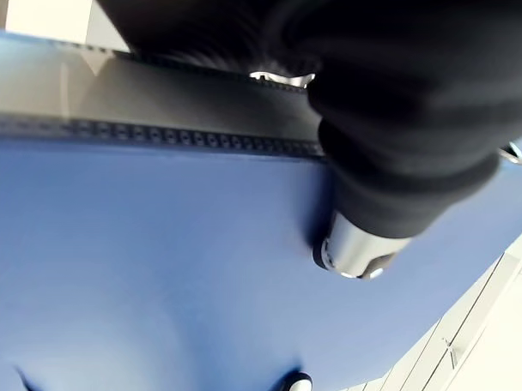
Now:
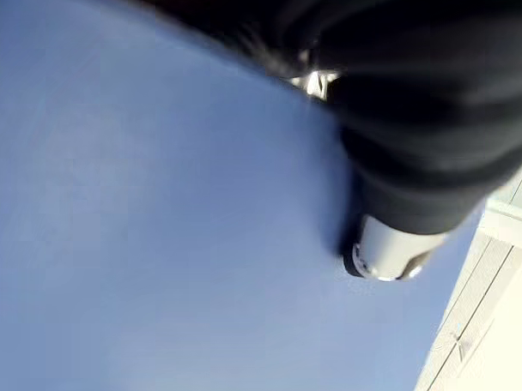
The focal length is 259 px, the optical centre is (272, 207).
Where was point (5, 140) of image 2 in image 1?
out of view
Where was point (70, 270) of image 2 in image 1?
out of view
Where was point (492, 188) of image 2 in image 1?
on the gripper
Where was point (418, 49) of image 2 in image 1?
on the gripper
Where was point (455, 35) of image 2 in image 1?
on the gripper
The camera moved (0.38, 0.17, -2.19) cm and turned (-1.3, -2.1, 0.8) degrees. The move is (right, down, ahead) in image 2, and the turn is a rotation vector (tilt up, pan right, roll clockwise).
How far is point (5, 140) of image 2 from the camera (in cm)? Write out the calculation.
Same point in image 1: out of view, so can't triangulate
Depth ≈ 4.0 cm
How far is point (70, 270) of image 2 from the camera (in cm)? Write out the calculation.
Same point in image 1: out of view, so can't triangulate
Depth ≈ 5.0 cm
